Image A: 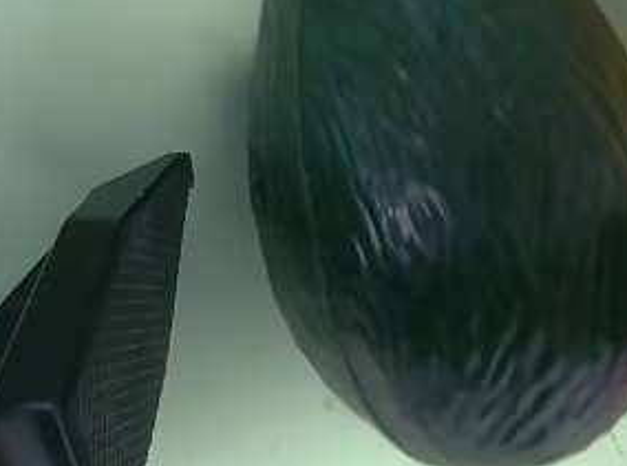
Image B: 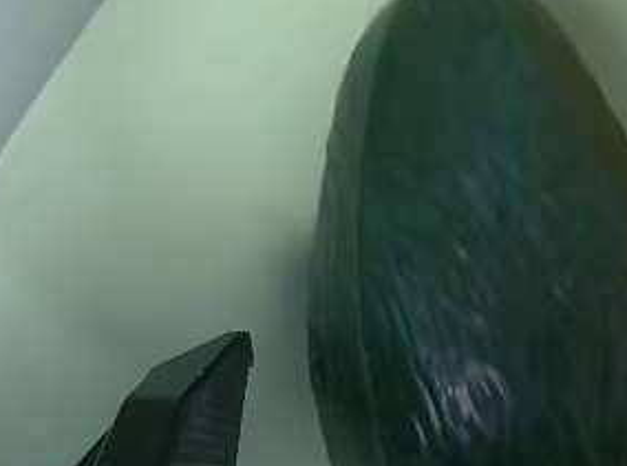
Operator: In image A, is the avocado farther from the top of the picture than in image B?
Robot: No
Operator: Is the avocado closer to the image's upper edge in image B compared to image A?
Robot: No
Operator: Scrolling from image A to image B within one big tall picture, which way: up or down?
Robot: Up
